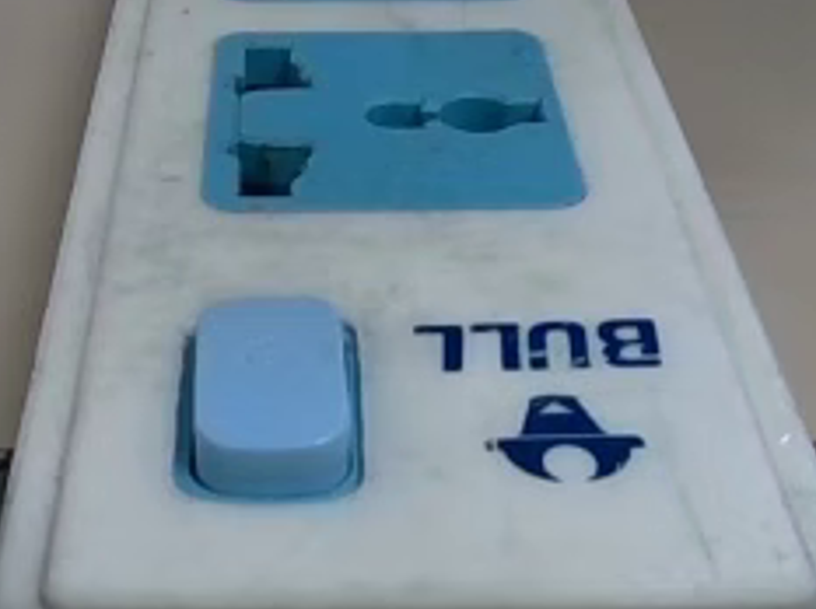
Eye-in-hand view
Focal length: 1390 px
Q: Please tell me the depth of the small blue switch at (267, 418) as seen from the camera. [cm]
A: 9
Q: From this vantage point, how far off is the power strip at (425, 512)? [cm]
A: 9
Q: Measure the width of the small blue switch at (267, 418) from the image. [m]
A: 0.01
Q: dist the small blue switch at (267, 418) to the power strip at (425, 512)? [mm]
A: 12
